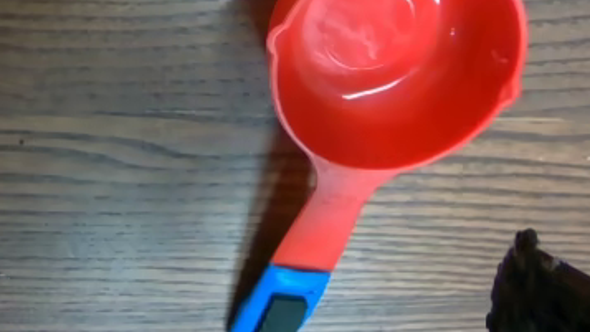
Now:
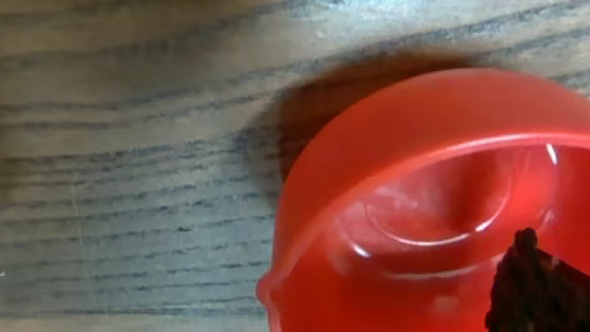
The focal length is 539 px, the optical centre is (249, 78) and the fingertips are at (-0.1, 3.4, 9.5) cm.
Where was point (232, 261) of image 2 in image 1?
[224, 77]
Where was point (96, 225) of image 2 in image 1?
[130, 39]
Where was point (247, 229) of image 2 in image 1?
[238, 51]
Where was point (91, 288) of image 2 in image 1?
[118, 92]
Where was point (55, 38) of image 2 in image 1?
out of view
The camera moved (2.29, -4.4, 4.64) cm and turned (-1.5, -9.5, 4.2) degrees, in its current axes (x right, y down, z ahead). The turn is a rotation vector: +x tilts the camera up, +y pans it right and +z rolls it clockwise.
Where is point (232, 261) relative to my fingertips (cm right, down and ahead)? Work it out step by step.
Same point in image 1: (224, 77)
Lens distortion: small
With the camera's turn undone = (224, 77) rotated by (1.5, 9.5, -4.2) degrees = (313, 61)
Shift in y = 61 − 261 = -200 px
Pixels from centre = 61 − 78 = -17 px
Depth = (focal length × move down − pixels from centre × move ahead) / shift = (539 × (-4.4) − (-17) × 4.64) / (-200) = (-2371.6 − (-78.88)) / (-200) = -2292.72 / (-200) = 11.5 cm
Right of the camera = (x − centre x) × depth / focal length = (232 − 249) × 11.5 / 539 = -0.4 cm
Down from the camera = (y − centre y) × depth / focal length = (261 − 78) × 11.5 / 539 = 3.9 cm
Offset = (right, down, depth) − fingertips = (-0.4, 3.9, 11.5) − (-0.1, 3.4, 9.5) = (-0.3, 0.5, 2.0) cm
Is that point where the fingertips would close? maybe
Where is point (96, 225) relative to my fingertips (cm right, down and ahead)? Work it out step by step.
Same point in image 1: (130, 39)
Lens distortion: small
With the camera's turn undone = (130, 39) rotated by (1.5, 9.5, -4.2) degrees = (218, 31)
Shift in y = 31 − 225 = -194 px
Pixels from centre = 31 − 78 = -47 px
Depth = (focal length × move down − pixels from centre × move ahead) / shift = (539 × (-4.4) − (-47) × 4.64) / (-194) = (-2371.6 − (-218.08)) / (-194) = -2153.52 / (-194) = 11.1 cm
Right of the camera = (x − centre x) × depth / focal length = (96 − 249) × 11.1 / 539 = -3.2 cm
Down from the camera = (y − centre y) × depth / focal length = (225 − 78) × 11.1 / 539 = 3.0 cm
Offset = (right, down, depth) − fingertips = (-3.2, 3.0, 11.1) − (-0.1, 3.4, 9.5) = (-3.1, -0.4, 1.6) cm
Is that point where the fingertips would close? no
